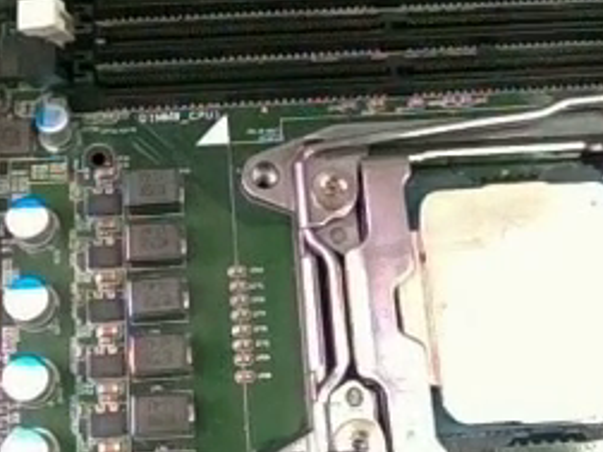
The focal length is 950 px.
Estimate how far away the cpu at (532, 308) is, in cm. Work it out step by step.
Real size ≈ 4.4 cm
Edge pixels: (529, 183), (536, 422)
Size in the image = √((536 - 529)² + (422 - 183)²) = 239 px
Distance from the camera = focal length × real size / size in the image = 950 × 4.4 / 239 = 17.5 cm
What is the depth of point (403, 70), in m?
0.20
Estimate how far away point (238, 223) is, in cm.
18.5
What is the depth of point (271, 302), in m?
0.18
